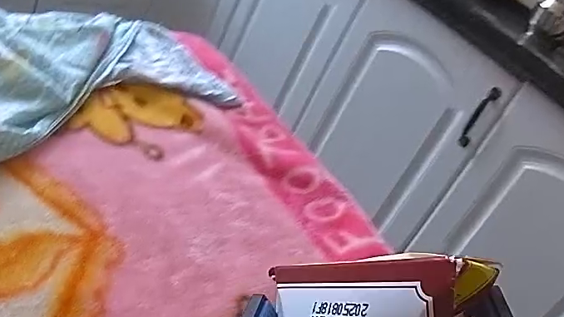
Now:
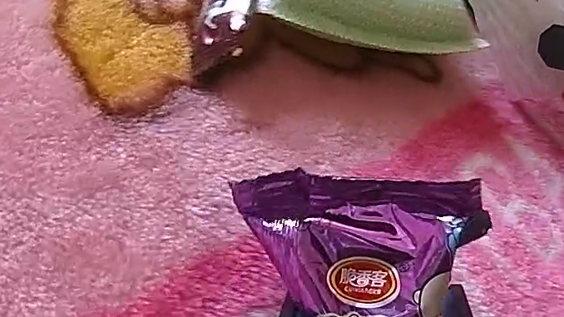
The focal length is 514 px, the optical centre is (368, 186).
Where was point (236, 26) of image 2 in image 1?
out of view
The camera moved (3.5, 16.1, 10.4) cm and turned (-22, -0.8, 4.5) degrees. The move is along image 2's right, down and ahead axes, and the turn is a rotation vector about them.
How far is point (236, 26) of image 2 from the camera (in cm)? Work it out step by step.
Match in image 1: out of view, so can't triangulate
Depth by eye: about 15.3 cm
